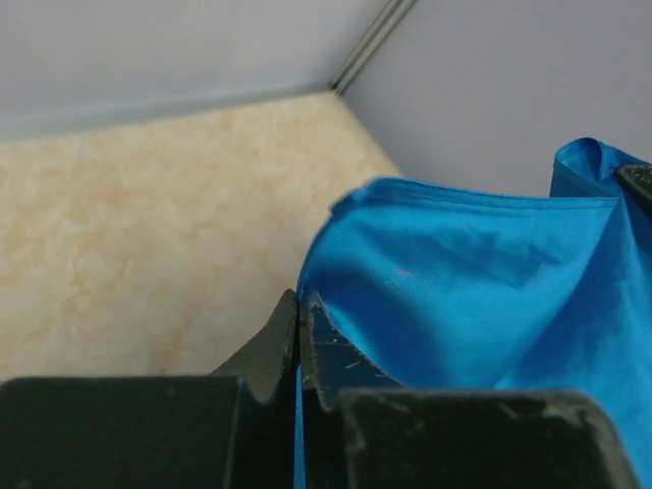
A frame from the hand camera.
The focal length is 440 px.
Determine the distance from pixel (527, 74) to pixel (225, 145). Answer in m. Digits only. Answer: 0.477
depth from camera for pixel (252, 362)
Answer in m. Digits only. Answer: 0.086
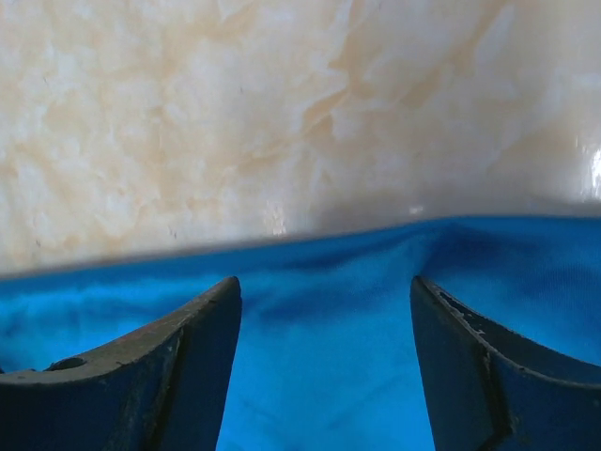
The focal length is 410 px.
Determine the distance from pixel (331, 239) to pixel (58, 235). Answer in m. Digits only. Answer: 0.176
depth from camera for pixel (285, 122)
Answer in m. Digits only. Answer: 0.162
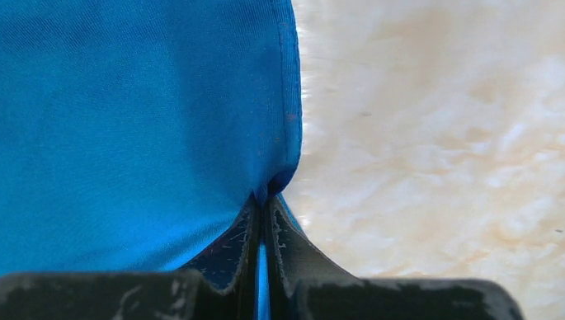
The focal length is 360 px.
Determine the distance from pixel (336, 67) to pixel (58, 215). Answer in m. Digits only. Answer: 0.121
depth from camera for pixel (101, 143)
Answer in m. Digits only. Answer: 0.125
